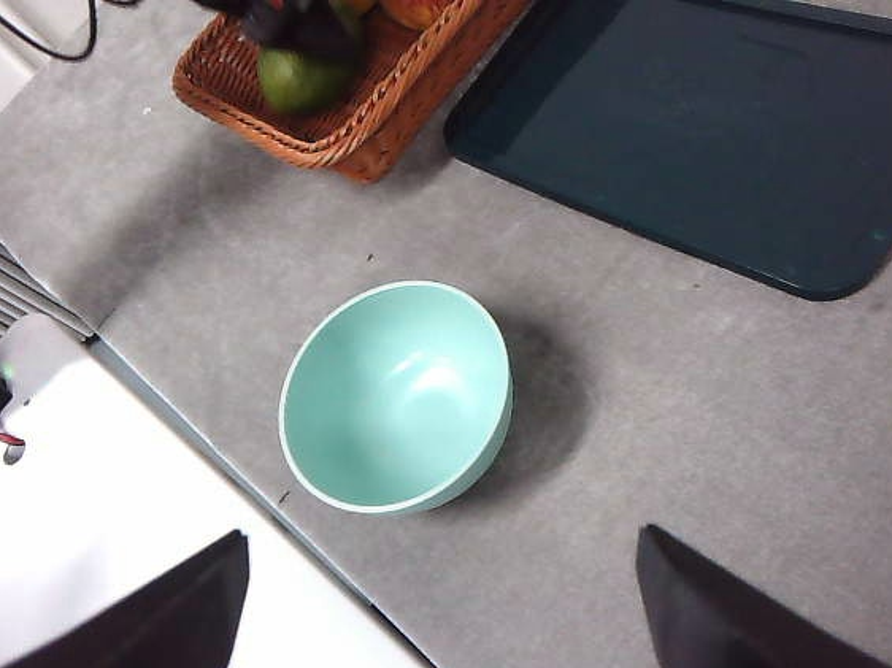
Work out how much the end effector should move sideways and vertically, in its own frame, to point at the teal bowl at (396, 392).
Left: 26 mm, then down: 79 mm
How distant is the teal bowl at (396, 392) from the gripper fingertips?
Approximately 278 mm
